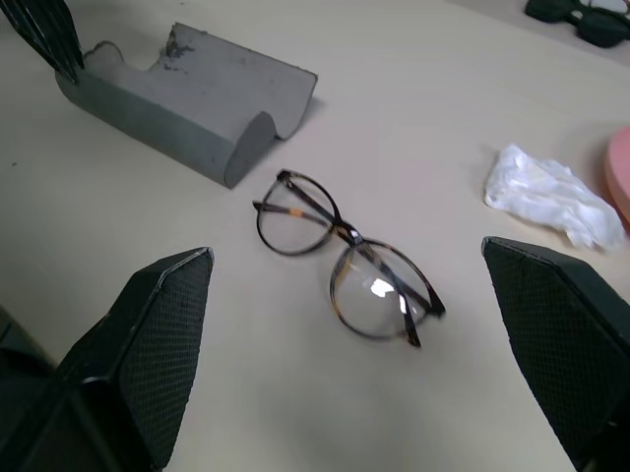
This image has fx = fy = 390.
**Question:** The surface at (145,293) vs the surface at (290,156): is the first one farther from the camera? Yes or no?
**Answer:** No

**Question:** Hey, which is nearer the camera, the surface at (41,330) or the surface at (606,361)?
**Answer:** surface at (606,361)

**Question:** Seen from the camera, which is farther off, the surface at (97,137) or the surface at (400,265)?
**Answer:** surface at (97,137)

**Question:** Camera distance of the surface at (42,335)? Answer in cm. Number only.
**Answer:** 19.0

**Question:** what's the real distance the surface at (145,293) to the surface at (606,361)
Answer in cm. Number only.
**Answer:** 7.7

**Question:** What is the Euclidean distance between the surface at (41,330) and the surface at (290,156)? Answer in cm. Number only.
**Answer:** 18.9

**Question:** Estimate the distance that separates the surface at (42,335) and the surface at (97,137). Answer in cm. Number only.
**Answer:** 15.7

